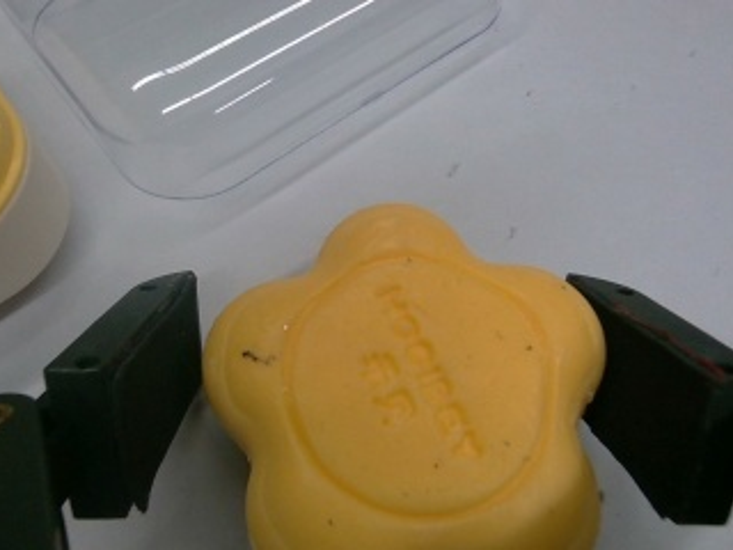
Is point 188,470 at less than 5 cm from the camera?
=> No
